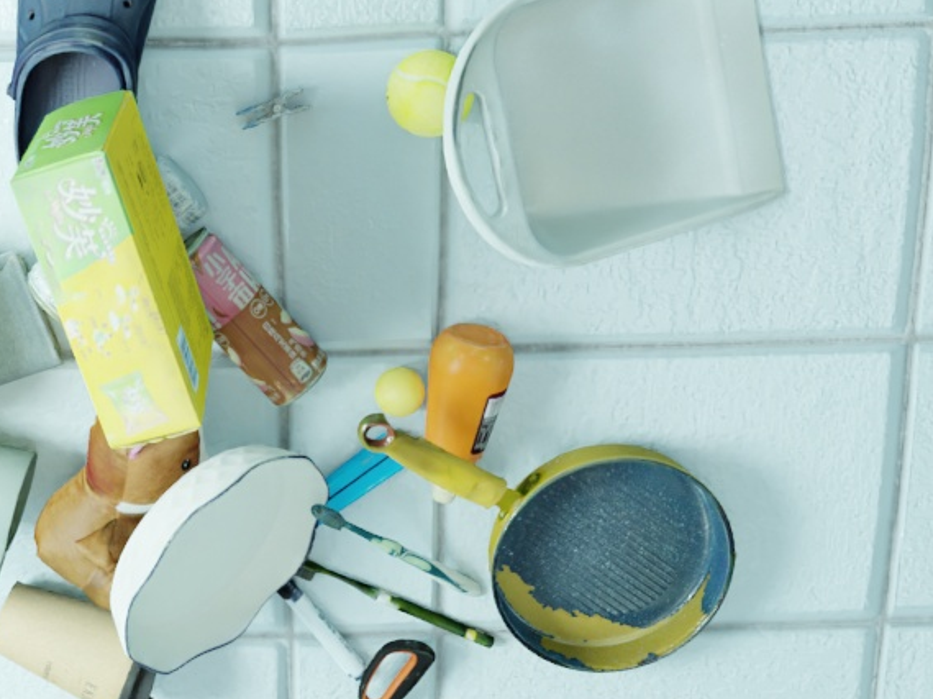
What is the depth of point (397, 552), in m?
1.211
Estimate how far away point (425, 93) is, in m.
1.095
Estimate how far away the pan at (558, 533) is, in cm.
118.9
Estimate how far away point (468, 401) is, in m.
1.166
